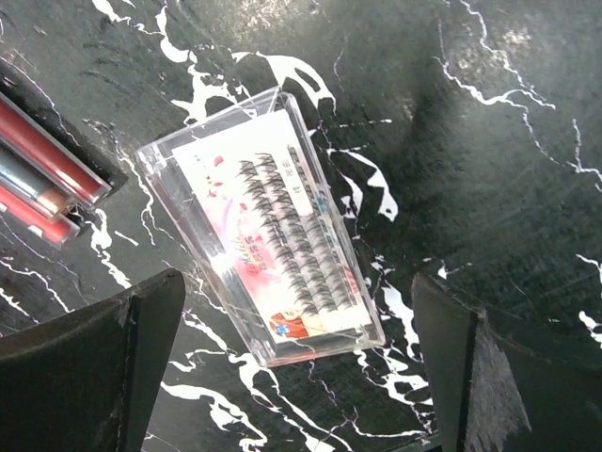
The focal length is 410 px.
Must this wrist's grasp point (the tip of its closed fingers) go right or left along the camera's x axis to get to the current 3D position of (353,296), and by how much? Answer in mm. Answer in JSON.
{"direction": "right", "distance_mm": 26}

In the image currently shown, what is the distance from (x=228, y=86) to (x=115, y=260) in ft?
0.333

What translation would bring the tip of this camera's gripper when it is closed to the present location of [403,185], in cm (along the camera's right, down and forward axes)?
(4.2, -3.5, 1.0)

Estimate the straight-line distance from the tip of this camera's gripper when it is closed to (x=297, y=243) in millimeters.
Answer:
30

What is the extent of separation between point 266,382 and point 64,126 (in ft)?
0.517

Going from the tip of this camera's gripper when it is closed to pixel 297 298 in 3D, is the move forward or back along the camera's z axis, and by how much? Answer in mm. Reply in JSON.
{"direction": "forward", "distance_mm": 42}

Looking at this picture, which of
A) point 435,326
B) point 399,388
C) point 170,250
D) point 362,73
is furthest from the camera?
point 399,388

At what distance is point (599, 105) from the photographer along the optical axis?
136 mm

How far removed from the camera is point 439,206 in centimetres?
16.1

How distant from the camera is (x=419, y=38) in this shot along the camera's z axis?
13.4cm

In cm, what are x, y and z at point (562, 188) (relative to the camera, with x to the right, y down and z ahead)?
(10.0, -1.4, 15.2)

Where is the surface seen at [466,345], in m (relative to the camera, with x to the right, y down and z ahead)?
(0.039, 0.028, 0.095)

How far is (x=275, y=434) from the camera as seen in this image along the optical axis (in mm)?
245

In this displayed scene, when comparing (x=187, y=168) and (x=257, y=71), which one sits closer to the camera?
(x=257, y=71)

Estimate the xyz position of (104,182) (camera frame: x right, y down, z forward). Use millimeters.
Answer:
(-81, -18, 172)

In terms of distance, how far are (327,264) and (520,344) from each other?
0.108 metres

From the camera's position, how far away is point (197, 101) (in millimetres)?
153

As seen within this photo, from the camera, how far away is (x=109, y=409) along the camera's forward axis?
0.318 ft

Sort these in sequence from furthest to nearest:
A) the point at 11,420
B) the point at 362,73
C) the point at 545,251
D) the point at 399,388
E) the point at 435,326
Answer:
the point at 399,388 > the point at 545,251 > the point at 362,73 > the point at 435,326 > the point at 11,420

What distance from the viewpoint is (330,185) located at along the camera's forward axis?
6.41 inches

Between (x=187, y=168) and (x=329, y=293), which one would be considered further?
(x=329, y=293)

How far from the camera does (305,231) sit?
174 millimetres

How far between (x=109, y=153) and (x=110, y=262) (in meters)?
0.056

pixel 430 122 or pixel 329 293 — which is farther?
pixel 329 293

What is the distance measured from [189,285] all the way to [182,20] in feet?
0.375

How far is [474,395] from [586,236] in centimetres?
10.9

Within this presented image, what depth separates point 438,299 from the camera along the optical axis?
0.379 ft
